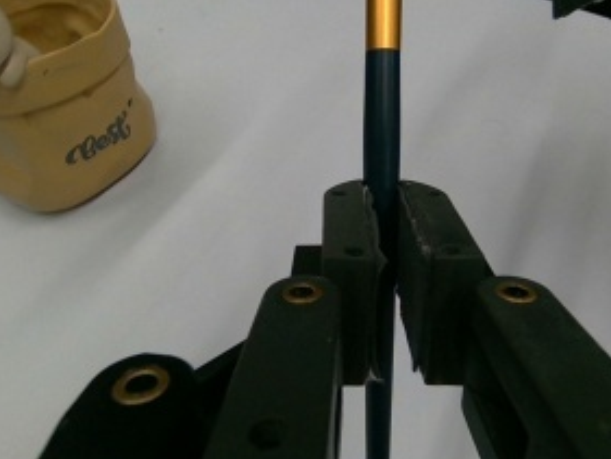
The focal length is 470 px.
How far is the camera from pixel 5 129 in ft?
0.627

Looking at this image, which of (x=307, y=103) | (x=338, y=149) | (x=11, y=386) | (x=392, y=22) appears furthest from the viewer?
(x=307, y=103)

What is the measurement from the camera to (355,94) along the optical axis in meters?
0.292

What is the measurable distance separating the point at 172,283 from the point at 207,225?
34mm

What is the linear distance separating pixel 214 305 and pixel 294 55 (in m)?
0.183

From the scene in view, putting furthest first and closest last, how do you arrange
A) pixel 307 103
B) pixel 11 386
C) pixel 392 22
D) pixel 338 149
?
pixel 307 103 > pixel 338 149 > pixel 11 386 > pixel 392 22

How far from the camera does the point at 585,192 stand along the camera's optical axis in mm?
252

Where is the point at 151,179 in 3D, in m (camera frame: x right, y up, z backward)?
(-0.078, 0.026, -0.249)

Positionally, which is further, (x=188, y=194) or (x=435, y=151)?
(x=435, y=151)

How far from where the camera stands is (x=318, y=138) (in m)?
0.269

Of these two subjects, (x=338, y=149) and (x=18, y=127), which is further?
(x=338, y=149)

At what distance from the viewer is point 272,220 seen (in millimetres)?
236

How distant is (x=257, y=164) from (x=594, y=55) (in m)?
0.268

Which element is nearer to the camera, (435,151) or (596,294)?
(596,294)

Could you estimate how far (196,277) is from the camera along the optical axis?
21.7 cm

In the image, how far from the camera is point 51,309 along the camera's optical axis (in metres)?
0.207

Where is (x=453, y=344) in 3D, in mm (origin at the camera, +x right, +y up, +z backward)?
(21, -16, -64)

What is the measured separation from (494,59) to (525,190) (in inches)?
4.73

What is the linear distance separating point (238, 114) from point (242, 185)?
5.4 centimetres

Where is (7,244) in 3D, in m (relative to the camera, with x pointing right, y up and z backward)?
(-0.133, -0.007, -0.225)

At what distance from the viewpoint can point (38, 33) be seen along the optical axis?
233 millimetres

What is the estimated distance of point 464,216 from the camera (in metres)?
0.239
